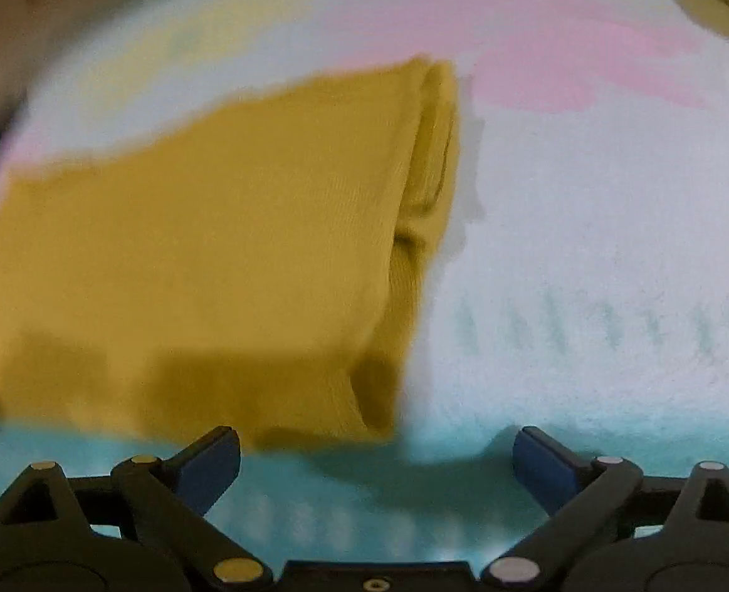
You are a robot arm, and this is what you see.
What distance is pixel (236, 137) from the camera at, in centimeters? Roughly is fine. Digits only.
26
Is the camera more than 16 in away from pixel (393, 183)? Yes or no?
no
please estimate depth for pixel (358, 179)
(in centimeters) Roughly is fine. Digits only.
21
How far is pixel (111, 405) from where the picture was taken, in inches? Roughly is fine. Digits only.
7
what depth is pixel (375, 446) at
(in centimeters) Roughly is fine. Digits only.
15
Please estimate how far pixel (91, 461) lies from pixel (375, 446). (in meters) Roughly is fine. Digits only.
0.13
